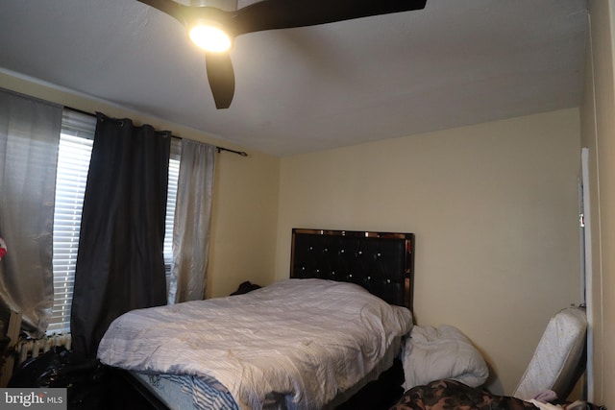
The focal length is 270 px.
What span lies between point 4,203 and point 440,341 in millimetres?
3222

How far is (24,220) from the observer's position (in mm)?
1855

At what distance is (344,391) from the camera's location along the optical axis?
159 centimetres

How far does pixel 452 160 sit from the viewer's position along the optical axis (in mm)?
2438

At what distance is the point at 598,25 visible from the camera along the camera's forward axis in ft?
2.93

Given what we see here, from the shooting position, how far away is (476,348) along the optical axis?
218cm

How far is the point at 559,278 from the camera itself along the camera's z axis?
1.94 metres

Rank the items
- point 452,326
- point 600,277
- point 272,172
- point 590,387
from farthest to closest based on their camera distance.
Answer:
point 272,172
point 452,326
point 590,387
point 600,277

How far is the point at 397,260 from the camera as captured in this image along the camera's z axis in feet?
8.23

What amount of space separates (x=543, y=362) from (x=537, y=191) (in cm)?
123

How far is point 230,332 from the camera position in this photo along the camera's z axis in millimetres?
1691

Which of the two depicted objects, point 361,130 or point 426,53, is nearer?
point 426,53

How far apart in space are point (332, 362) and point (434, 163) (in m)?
1.91

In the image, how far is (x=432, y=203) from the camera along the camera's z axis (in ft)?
8.21

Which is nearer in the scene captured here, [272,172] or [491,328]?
[491,328]

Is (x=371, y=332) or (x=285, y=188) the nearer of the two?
(x=371, y=332)

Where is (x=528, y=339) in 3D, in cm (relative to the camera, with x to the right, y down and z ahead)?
(162, 99, 201)

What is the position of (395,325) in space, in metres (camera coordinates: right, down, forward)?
(0.68, 0.93, 2.12)

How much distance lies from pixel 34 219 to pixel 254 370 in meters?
1.89

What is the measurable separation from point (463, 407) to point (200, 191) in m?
2.60

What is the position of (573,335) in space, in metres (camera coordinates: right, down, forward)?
(1.25, 0.61, 1.28)

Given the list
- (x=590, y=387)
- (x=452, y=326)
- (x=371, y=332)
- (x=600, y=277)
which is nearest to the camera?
(x=600, y=277)

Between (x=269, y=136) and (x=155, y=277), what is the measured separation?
1731 millimetres
